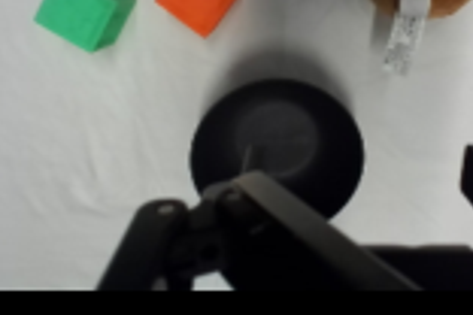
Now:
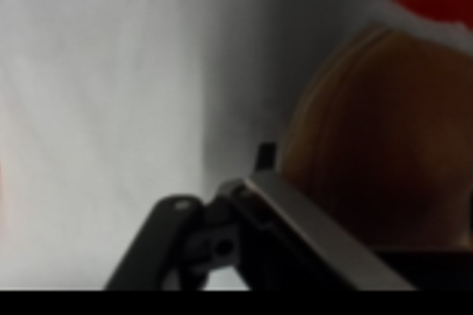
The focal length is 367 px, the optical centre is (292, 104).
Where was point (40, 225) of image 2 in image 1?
[256, 18]
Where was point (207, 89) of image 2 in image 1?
out of view
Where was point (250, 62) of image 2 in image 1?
out of view
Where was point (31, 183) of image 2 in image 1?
out of view
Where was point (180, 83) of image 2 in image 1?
out of view
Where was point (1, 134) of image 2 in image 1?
out of view
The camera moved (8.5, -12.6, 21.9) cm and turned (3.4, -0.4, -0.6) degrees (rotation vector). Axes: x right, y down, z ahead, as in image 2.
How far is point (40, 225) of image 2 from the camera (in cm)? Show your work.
Same point in image 1: (256, 18)
Lens distortion: small
With the camera's turn undone = (256, 18) rotated by (-3.4, 0.4, 0.6) degrees = (260, 40)
Shift in x = 260 - 40 = 220 px
Pixels from centre = 260 - 292 = -32 px
Depth = (focal length * move right - pixels from centre * move ahead) / shift = (367 * 8.5 - (-32) * 21.9) / 220 = (3119.5 - (-700.8)) / 220 = 3820.3 / 220 = 17.4 cm
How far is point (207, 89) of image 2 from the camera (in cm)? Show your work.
Same point in image 1: out of view, so can't triangulate
Estimated depth ~ 16.2 cm
